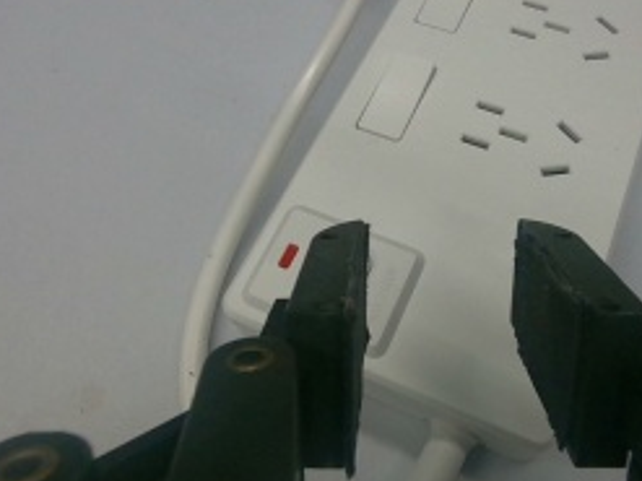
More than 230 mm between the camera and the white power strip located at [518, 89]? no
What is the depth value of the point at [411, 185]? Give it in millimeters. 150
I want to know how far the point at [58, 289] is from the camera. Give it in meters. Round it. 0.18
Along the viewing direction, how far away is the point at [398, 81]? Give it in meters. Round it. 0.16
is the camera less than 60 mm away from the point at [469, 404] no
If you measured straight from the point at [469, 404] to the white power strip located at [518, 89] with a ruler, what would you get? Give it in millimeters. 91
